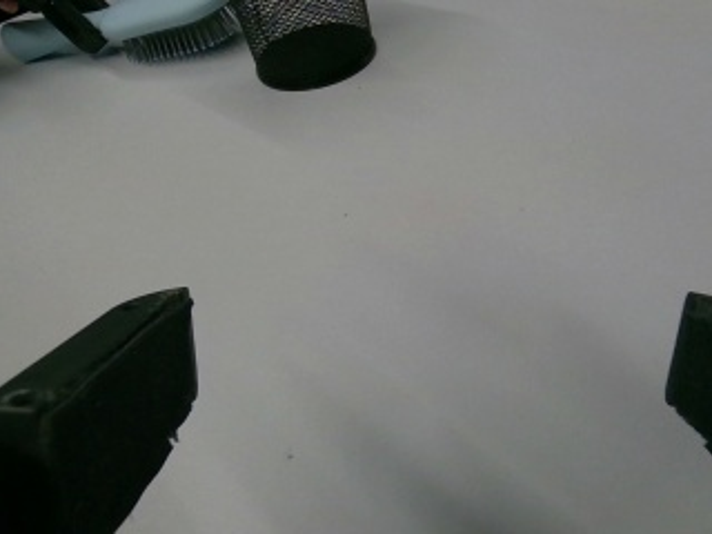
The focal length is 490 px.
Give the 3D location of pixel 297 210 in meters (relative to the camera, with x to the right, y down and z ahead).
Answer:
(-0.028, -0.027, 0.235)

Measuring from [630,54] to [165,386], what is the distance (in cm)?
29.4

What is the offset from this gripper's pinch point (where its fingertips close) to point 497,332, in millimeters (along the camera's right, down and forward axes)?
(35, 17, 56)

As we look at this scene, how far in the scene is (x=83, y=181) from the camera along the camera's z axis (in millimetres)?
295

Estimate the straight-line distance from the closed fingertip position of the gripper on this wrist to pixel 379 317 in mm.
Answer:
73

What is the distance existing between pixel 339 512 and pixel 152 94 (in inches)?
12.61

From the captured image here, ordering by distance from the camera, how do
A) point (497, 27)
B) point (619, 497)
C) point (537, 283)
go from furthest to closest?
point (497, 27), point (537, 283), point (619, 497)

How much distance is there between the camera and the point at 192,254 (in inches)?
9.10

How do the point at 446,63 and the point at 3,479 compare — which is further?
the point at 446,63

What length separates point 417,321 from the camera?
0.585 feet

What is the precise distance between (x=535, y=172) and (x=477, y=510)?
14.7 cm

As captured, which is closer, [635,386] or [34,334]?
[635,386]

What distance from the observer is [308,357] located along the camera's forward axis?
17.9 centimetres

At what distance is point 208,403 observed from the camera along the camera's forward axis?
0.176 metres

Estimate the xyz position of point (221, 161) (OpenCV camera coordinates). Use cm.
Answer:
(-7.5, -6.0, 27.7)

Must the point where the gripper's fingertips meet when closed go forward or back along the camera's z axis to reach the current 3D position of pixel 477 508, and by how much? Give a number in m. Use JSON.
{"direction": "forward", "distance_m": 0.021}

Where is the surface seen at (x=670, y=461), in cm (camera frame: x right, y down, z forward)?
(8.7, 5.4, 12.8)

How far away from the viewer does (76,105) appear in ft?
1.201

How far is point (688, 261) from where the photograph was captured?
6.59 inches

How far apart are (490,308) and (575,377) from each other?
0.124ft

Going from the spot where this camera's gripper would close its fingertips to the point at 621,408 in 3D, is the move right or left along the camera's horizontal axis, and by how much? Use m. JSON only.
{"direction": "right", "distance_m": 0.065}

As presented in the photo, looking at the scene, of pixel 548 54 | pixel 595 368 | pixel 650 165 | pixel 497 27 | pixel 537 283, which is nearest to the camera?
pixel 595 368

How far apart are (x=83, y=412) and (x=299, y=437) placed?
10.6cm

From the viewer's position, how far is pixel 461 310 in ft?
0.581

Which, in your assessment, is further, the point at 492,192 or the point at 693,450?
the point at 492,192

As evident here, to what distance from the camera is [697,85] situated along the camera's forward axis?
231 millimetres

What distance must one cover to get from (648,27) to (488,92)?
11.0 centimetres
